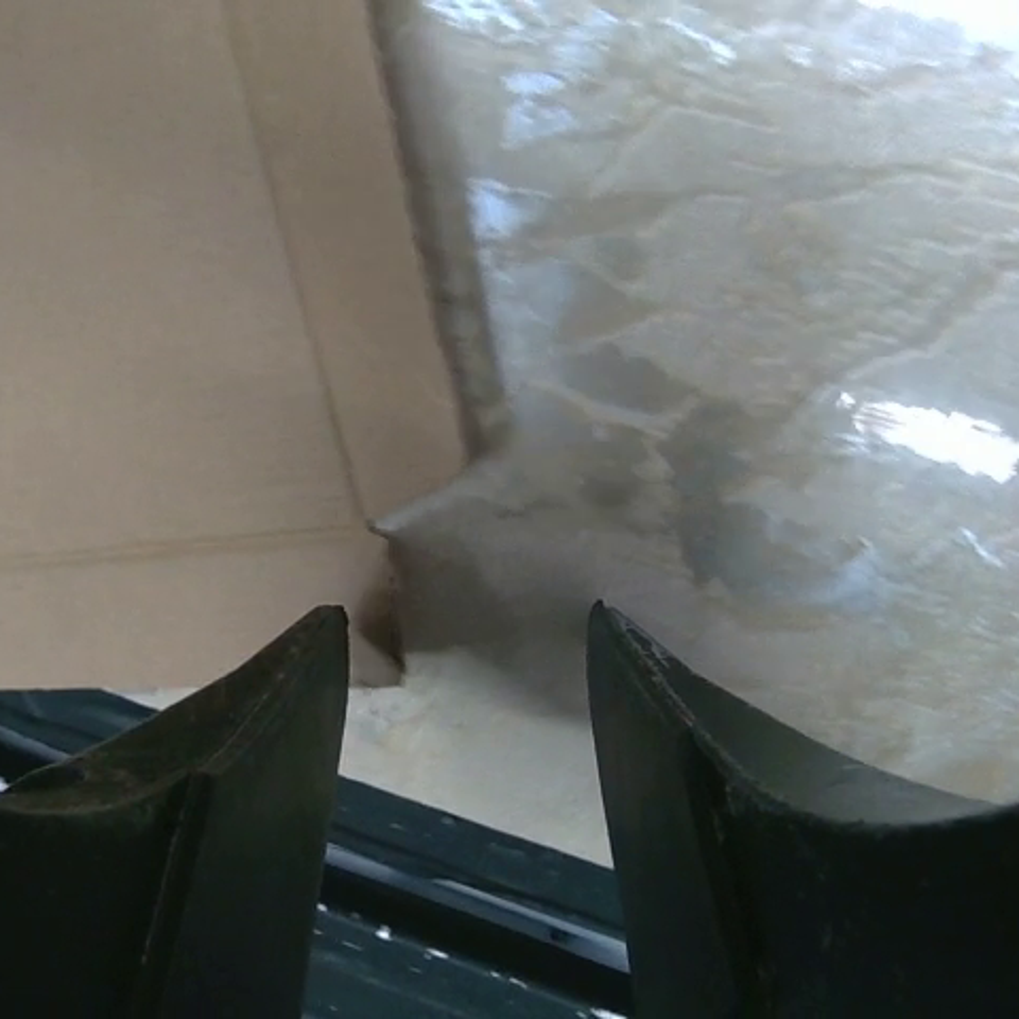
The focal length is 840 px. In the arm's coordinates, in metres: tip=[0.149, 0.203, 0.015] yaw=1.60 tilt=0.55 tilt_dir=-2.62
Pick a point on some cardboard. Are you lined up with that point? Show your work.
Cardboard: at (113, 372)
Going straight down, the gripper lands at: (478, 601)
Gap right in the image ≈ -0.071 m
Gap up in the image ≈ 0.040 m
Image right, in the arm's axes = (cos(yaw), sin(yaw)) = (cos(1.60), sin(1.60)) = (-0.029, 1.000)
Image up, in the arm's axes = (-sin(yaw), cos(yaw)) = (-1.000, -0.029)
Move = gap right · image right + gap up · image up = -0.071 · (-0.029, 1.000) + 0.040 · (-1.000, -0.029) = (-0.038, -0.072) m
Goal = tip + move = (0.149, 0.203) + (-0.038, -0.072) = (0.111, 0.131) m
Distance to move = √((-0.038)² + (-0.072)²) = 0.081 m
Lined up (within 0.02 m)? 0.081 ≥ 0.02, so no
